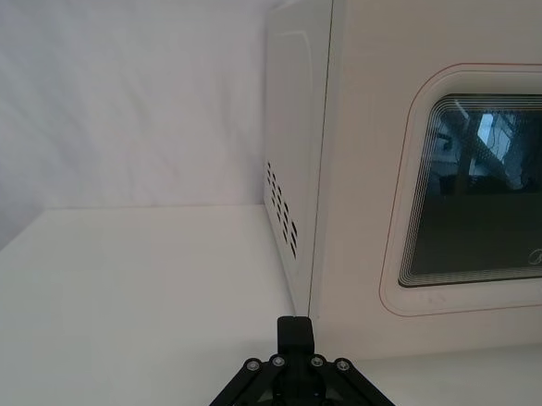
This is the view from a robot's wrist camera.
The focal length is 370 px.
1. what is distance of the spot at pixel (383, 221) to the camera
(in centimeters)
21 cm
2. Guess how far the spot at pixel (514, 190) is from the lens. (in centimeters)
22 cm
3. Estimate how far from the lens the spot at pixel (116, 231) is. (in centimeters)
46 cm
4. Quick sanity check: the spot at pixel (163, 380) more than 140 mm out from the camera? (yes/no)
Yes
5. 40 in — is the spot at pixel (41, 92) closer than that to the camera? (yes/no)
Yes
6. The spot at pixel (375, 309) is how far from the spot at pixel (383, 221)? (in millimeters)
65 mm
